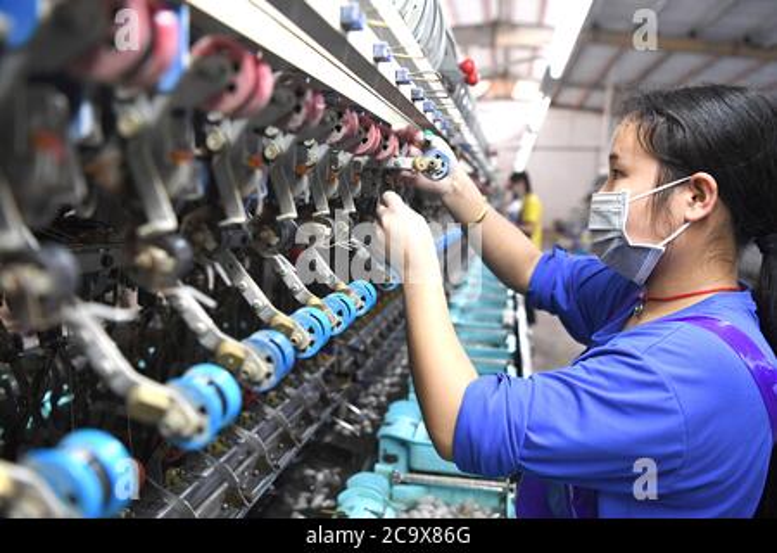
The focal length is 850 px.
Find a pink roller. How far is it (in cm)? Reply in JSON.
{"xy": [239, 78], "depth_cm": 60.3}
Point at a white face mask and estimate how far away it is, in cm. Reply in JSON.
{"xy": [619, 237], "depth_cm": 89.9}
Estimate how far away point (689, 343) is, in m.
0.78
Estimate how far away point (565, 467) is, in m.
0.77
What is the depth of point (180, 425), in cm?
58.9
